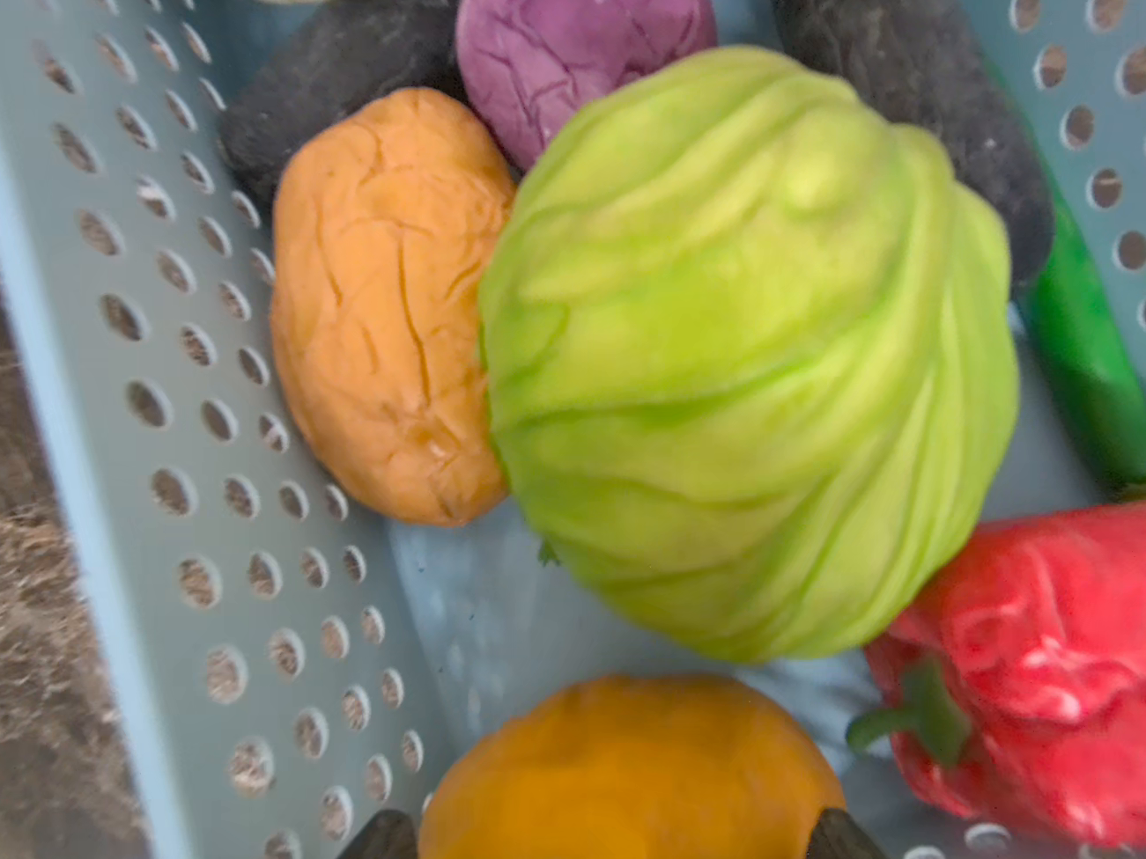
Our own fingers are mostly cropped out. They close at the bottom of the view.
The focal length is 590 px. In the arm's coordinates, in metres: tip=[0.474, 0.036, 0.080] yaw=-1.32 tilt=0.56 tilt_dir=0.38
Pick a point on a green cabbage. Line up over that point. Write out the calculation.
Green cabbage: at (750, 348)
Going straight down, the gripper lands at: (604, 851)
Gap right in the picture: about 0.019 m
Gap up in the picture: about 0.065 m
Picture right, in the arm's axes = (cos(yaw), sin(yaw)) = (cos(-1.32), sin(-1.32)) = (0.248, -0.969)
Picture up, in the arm's axes = (-sin(yaw), cos(yaw)) = (0.969, 0.248)
Move = gap right * picture right + gap up * picture up = 0.019 * (0.248, -0.969) + 0.065 * (0.969, 0.248) = (0.068, -0.002) m
Target = tip + move = (0.474, 0.036) + (0.068, -0.002) = (0.542, 0.034) m
Distance to move = sqrt(0.068^2 + (-0.002)^2) = 0.068 m
Lined up to begin with (within 0.02 m)? 0.068 >= 0.02, so no
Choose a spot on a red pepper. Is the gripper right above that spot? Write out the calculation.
Red pepper: at (1098, 667)
Going straight down, the gripper lands at: (604, 851)
Gap right in the picture: about 0.079 m
Gap up in the picture: about 0.027 m
Picture right, in the arm's axes = (cos(yaw), sin(yaw)) = (cos(-1.32), sin(-1.32)) = (0.248, -0.969)
Picture up, in the arm's axes = (-sin(yaw), cos(yaw)) = (0.969, 0.248)
Move = gap right * picture right + gap up * picture up = 0.079 * (0.248, -0.969) + 0.027 * (0.969, 0.248) = (0.046, -0.070) m
Target = tip + move = (0.474, 0.036) + (0.046, -0.070) = (0.520, -0.034) m
Distance to move = sqrt(0.046^2 + (-0.070)^2) = 0.084 m
Lined up (within 0.02 m)? 0.084 >= 0.02, so no
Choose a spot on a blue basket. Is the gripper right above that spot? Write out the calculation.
Blue basket: at (92, 441)
Going straight down, the gripper lands at: (604, 851)
Gap right in the picture: about -0.075 m
Gap up in the picture: about 0.059 m
Picture right, in the arm's axes = (cos(yaw), sin(yaw)) = (cos(-1.32), sin(-1.32)) = (0.248, -0.969)
Picture up, in the arm's axes = (-sin(yaw), cos(yaw)) = (0.969, 0.248)
Move = gap right * picture right + gap up * picture up = -0.075 * (0.248, -0.969) + 0.059 * (0.969, 0.248) = (0.039, 0.087) m
Target = tip + move = (0.474, 0.036) + (0.039, 0.087) = (0.513, 0.123) m
Distance to move = sqrt(0.039^2 + 0.087^2) = 0.095 m
Lined up (within 0.02 m)? 0.095 >= 0.02, so no
